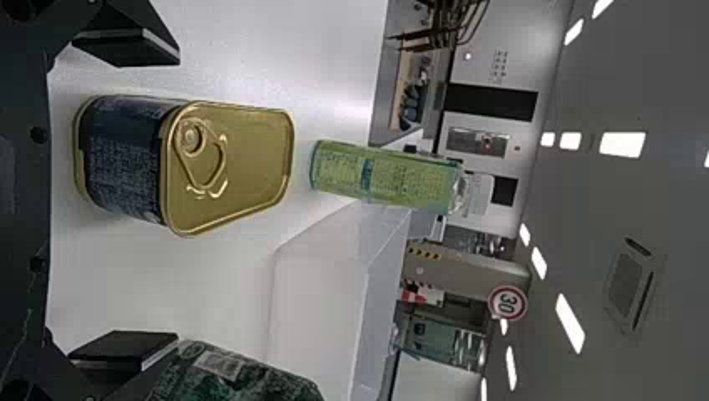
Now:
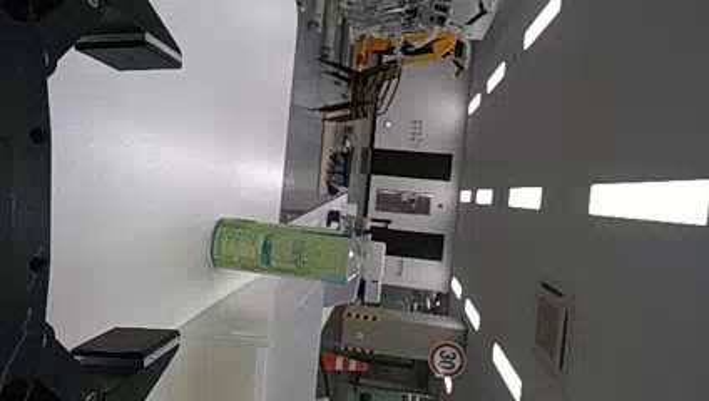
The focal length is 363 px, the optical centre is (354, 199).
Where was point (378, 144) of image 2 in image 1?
[455, 78]
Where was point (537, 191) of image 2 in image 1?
[639, 137]
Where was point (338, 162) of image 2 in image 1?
[412, 96]
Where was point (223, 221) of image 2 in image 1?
[322, 142]
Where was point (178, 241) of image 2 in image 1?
hidden
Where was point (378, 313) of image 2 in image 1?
[440, 251]
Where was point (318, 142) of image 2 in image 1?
[393, 75]
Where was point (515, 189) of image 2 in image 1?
[611, 134]
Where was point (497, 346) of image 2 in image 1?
[562, 297]
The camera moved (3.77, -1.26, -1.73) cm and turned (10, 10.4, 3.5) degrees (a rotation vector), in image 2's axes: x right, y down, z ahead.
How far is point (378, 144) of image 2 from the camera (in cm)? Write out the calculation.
Same point in image 1: (455, 78)
Lens distortion: small
Without the rotation = (455, 78) rotated by (-10, -10.4, -3.5) degrees = (379, 144)
Parallax in x = 379 - 378 = 1 px, too small to triangulate
Depth ≈ 1005.7 cm
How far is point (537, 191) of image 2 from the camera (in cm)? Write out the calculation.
Same point in image 1: (639, 137)
Lens distortion: small
Without the rotation = (639, 137) rotated by (-10, -10.4, -3.5) degrees = (539, 191)
Parallax in x = 539 - 537 = 2 px, too small to triangulate
Depth ≈ 474.2 cm
